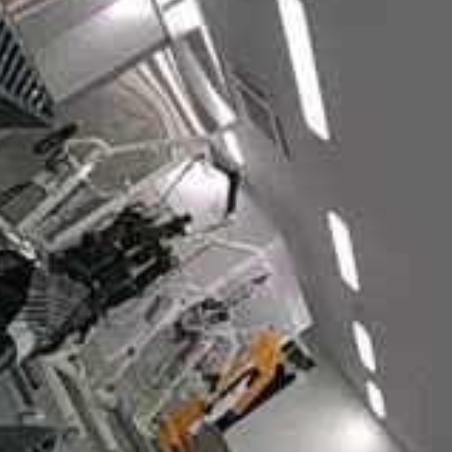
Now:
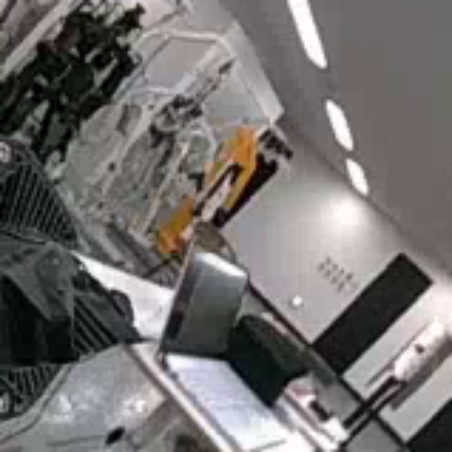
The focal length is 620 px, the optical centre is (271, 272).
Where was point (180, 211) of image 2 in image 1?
[190, 405]
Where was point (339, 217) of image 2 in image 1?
[352, 437]
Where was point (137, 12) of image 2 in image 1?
[185, 220]
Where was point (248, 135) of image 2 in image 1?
[272, 342]
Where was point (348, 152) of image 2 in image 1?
[370, 373]
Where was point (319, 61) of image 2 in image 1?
[352, 284]
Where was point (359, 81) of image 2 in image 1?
[388, 310]
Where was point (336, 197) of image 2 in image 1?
[352, 416]
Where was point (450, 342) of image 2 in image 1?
out of view
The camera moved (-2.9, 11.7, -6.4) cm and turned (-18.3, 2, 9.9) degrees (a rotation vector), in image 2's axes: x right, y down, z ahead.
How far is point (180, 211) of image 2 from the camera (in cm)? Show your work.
Match in image 1: (190, 405)
Lens distortion: small
With the camera's turn undone = (190, 405) rotated by (18.3, -2, -9.9) degrees = (176, 219)
Parallax in y = 219 - 211 = 8 px, too small to triangulate
Depth by eye ~ 649.0 cm
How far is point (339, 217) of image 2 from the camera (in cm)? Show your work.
Match in image 1: (352, 437)
Lens distortion: small
With the camera's turn undone = (352, 437) rotated by (18.3, -2, -9.9) degrees = (337, 222)
Parallax in y = 222 - 217 = 5 px, too small to triangulate
Depth by eye ~ 975.1 cm
